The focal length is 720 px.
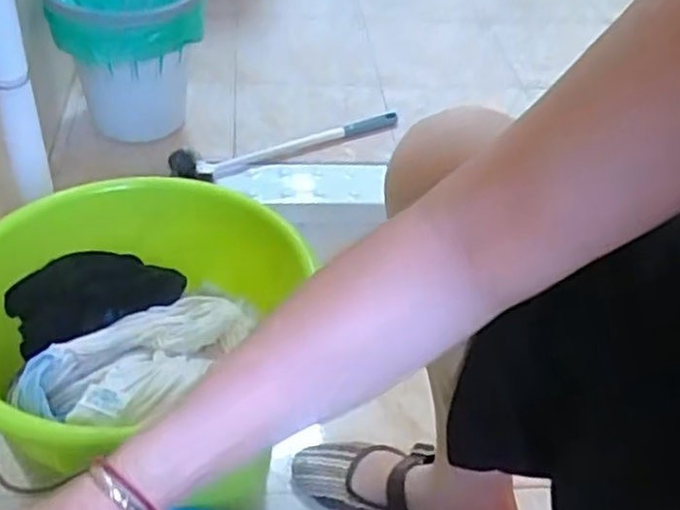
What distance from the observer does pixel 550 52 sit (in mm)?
1637

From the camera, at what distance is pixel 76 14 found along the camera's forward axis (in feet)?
3.388

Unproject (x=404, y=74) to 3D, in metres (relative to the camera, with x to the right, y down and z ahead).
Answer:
(0.133, -0.379, 1.519)

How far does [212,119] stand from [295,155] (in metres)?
0.302

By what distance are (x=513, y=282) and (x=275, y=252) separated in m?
0.426

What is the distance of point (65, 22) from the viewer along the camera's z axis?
103.4 centimetres

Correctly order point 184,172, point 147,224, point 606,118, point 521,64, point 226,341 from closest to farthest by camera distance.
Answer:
point 606,118 < point 226,341 < point 147,224 < point 184,172 < point 521,64

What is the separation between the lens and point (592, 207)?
1.099ft

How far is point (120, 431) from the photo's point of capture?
50.3 cm

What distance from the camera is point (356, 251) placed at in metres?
0.393

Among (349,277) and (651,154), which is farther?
(349,277)

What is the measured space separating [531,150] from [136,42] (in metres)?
0.889

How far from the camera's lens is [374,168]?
1.285 m

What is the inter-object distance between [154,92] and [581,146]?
3.306ft

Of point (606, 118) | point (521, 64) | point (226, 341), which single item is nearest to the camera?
point (606, 118)

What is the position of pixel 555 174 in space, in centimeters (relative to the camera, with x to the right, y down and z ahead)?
(9.7, -3.7, 33.3)

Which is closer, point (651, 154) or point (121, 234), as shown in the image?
point (651, 154)

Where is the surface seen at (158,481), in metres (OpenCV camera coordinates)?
(-0.093, 0.116, 0.364)

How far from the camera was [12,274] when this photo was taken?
26.48 inches

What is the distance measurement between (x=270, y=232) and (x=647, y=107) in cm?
50.0

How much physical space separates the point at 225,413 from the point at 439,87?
1255 millimetres

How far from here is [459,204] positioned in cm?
37.5

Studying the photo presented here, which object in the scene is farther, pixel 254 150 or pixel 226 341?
pixel 254 150
